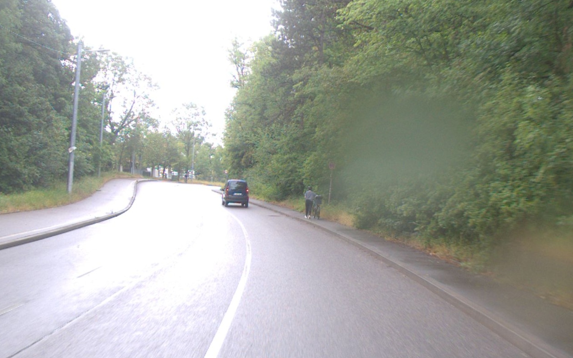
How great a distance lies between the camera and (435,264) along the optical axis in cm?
1484

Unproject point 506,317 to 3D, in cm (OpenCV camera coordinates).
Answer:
(258, 155, 851)

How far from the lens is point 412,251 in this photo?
1776 centimetres

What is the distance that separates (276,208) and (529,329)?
40.5 meters

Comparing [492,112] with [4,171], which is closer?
[492,112]

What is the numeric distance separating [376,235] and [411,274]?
31.6 ft

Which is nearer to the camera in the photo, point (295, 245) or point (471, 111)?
point (471, 111)

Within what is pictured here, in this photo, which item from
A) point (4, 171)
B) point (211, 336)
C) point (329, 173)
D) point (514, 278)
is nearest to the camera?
point (211, 336)

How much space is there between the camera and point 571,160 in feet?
36.9

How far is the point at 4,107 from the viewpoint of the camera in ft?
135

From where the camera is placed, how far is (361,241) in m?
21.2

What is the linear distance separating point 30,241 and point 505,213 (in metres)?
13.0

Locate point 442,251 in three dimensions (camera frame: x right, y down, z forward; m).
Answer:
(3.76, 1.66, 17.53)

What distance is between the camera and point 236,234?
26.4 meters

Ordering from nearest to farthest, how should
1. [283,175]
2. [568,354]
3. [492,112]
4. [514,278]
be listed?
[568,354] → [514,278] → [492,112] → [283,175]

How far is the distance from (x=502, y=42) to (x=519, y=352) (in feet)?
34.5

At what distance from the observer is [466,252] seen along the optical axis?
1662cm

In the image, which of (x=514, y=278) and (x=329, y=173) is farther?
(x=329, y=173)

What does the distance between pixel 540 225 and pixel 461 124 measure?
341 cm

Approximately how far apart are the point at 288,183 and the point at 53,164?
1831 cm

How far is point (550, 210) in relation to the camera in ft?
40.4

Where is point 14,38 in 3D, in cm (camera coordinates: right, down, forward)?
(-1562, -770, 4359)

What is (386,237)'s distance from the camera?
2277 centimetres
